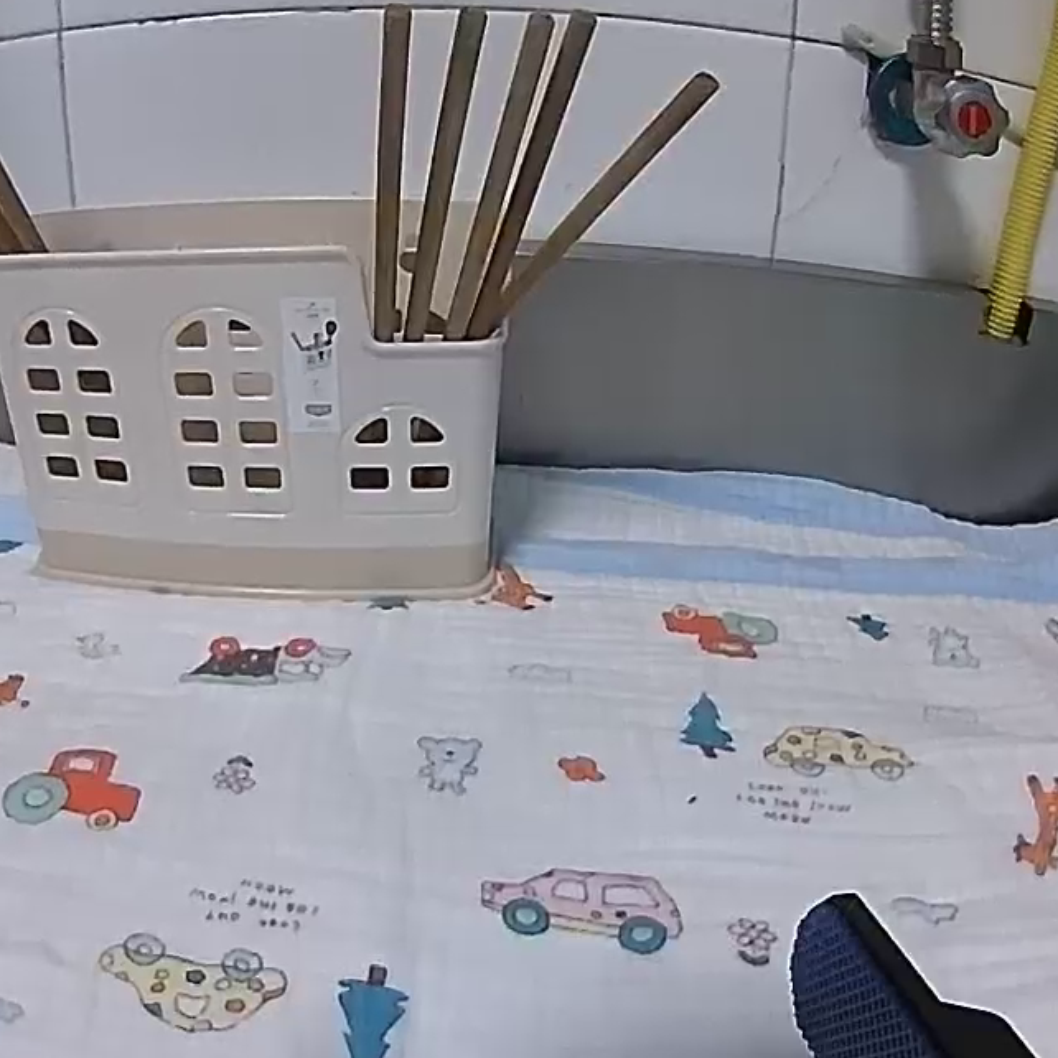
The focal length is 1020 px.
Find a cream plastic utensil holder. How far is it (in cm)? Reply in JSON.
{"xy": [215, 421], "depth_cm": 35.9}
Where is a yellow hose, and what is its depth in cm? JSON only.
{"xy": [1020, 264], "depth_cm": 39.5}
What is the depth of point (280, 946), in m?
0.262
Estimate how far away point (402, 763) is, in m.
0.321
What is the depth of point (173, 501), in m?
0.384
